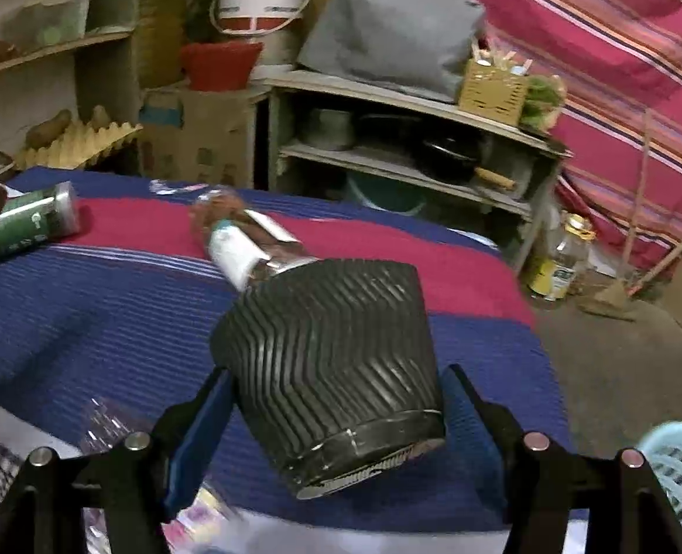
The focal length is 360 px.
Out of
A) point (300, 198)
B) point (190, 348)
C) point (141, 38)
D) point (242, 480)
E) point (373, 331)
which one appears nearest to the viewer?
point (373, 331)

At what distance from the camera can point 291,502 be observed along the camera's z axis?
16.4cm

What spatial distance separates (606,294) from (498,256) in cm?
115.5

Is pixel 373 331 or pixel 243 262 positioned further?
pixel 243 262

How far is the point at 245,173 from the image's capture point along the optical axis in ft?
2.667

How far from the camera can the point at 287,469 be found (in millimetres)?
90

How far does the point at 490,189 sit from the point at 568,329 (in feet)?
1.897

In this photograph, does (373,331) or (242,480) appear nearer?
(373,331)

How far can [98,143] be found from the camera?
2.224ft

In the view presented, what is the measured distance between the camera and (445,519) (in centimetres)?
15.8

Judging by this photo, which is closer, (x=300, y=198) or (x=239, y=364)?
(x=239, y=364)

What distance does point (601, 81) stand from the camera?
856 millimetres

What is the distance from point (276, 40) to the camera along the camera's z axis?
2.899 feet

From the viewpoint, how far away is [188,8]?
2.674 ft

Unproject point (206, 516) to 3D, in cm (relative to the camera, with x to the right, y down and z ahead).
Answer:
(-6.7, 12.0, 14.2)

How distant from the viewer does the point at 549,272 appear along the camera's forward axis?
40.99 inches

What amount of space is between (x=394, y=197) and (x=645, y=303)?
129.8 cm

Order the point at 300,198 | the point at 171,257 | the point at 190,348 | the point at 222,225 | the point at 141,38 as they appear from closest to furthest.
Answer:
the point at 190,348 → the point at 222,225 → the point at 171,257 → the point at 300,198 → the point at 141,38

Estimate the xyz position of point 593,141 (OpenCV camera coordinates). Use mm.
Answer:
(908, -482, 995)

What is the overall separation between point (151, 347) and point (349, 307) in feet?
0.593

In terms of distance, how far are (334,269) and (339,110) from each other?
0.898 meters

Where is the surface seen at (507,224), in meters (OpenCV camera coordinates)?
(0.508, -0.161, 1.013)

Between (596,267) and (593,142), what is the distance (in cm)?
50.6
